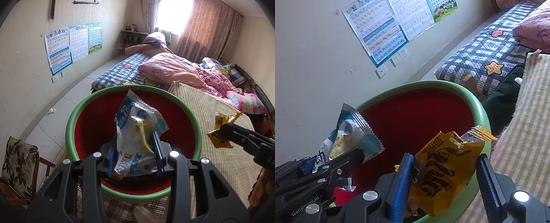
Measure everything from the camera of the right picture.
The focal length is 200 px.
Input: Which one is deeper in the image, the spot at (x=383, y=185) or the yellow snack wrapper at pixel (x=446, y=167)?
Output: The yellow snack wrapper at pixel (x=446, y=167), by depth.
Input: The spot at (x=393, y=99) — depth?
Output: Somewhere near 33.0 centimetres.
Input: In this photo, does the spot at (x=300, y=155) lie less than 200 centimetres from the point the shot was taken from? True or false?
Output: true
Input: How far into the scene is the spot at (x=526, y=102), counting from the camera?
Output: Close to 24.3 centimetres.
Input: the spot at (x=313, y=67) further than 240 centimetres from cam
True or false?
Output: false
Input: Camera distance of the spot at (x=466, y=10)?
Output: It's about 198.9 centimetres away.
